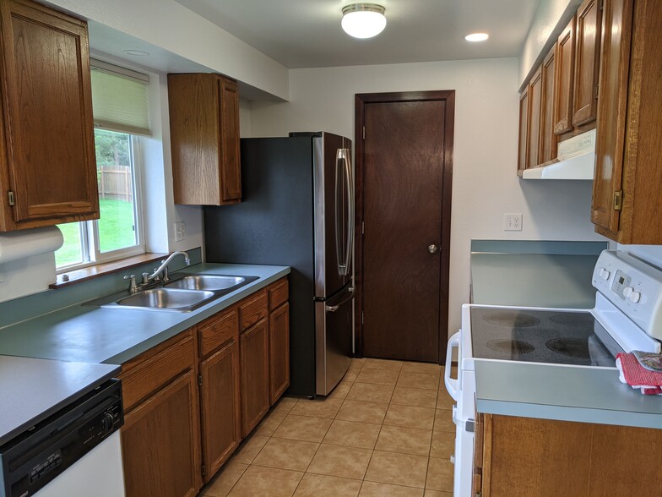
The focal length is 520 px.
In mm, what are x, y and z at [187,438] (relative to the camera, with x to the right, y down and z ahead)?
(-602, 798, 2209)

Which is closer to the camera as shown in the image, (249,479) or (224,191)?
(249,479)

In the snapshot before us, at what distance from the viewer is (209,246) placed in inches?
138

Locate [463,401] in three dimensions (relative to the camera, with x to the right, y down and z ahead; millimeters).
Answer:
(430, 493, 1696)

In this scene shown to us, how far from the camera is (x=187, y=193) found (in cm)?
312

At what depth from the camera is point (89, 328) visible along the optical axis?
199 cm

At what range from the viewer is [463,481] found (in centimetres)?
177

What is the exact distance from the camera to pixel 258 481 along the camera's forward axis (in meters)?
2.54

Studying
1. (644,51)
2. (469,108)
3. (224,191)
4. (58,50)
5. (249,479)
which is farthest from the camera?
(469,108)

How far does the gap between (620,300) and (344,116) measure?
9.00ft

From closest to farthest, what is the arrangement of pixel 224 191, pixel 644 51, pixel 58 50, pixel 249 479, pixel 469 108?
pixel 644 51 → pixel 58 50 → pixel 249 479 → pixel 224 191 → pixel 469 108

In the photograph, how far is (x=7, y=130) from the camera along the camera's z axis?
1662mm

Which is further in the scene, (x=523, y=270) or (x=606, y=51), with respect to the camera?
(x=523, y=270)

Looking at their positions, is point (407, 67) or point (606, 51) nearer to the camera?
point (606, 51)

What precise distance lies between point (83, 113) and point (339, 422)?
85.8 inches

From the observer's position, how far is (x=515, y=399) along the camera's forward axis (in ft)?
4.33

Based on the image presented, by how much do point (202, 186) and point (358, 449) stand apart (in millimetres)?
1725

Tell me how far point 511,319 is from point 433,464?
40.7 inches

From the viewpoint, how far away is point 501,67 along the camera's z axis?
12.2 feet

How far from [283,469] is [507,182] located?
97.6 inches

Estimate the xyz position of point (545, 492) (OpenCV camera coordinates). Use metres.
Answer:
(0.55, 0.63, 1.35)

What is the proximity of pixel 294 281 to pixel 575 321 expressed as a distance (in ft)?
5.93

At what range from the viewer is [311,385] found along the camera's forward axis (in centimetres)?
346
